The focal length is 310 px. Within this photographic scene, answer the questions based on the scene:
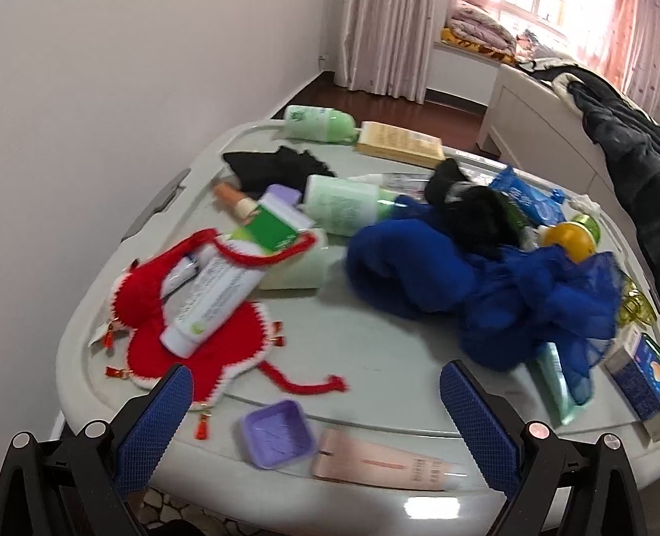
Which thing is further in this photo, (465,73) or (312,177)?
(465,73)

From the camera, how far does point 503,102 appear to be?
1068 mm

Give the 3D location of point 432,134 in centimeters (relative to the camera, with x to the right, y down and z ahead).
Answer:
(52.1, -67.8, 140.2)

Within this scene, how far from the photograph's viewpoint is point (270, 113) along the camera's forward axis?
42.96 inches

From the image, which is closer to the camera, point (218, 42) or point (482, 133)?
point (218, 42)

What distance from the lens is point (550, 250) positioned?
147mm

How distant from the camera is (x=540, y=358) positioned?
0.180 meters

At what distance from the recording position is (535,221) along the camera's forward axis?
11.93 inches

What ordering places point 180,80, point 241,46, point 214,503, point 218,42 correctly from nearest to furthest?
point 214,503, point 180,80, point 218,42, point 241,46

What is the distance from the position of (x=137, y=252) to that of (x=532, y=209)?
1.349 ft

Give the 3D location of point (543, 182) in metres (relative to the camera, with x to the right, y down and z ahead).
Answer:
(0.335, -0.138, 0.386)

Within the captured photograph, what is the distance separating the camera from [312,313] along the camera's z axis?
20.8cm

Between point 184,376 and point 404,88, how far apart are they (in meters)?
2.049

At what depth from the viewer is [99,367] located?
15.5cm

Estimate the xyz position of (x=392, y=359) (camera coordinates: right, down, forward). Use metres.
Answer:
(0.041, 0.058, 0.189)

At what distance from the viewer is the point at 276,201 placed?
0.191 metres

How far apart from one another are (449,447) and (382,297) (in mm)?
109

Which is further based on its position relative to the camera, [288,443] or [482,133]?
[482,133]

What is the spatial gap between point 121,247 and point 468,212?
271mm

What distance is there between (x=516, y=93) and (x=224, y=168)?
3.979 ft

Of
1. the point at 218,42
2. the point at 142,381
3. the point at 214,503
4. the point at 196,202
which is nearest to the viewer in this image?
the point at 214,503

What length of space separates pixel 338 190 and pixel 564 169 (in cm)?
79.2

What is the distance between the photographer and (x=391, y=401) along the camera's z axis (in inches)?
6.63
